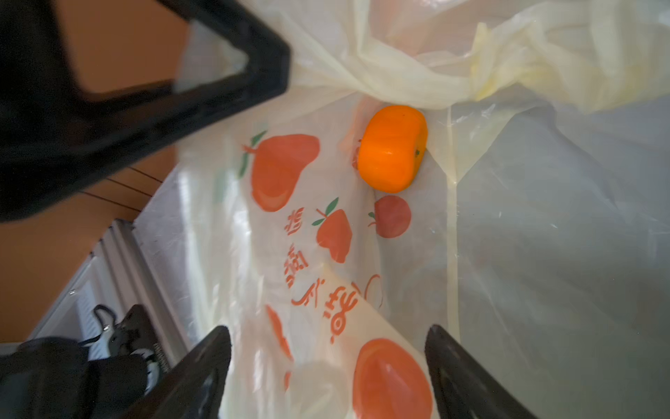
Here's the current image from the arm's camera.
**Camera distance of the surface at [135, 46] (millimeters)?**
387

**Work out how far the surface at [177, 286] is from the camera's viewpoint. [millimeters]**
341

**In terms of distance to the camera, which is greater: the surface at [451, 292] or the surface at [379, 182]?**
surface at [379, 182]

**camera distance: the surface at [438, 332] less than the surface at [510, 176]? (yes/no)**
Yes.

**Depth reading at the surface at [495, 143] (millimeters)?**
230

